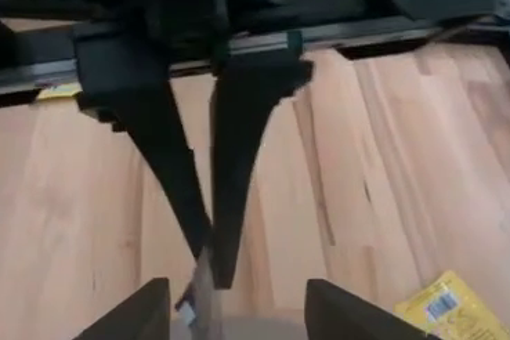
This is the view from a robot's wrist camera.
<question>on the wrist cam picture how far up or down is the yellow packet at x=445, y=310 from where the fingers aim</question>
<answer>down 4.5 inches</answer>
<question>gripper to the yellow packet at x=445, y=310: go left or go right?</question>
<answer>right</answer>
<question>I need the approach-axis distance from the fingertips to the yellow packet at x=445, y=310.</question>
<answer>6.9 inches</answer>
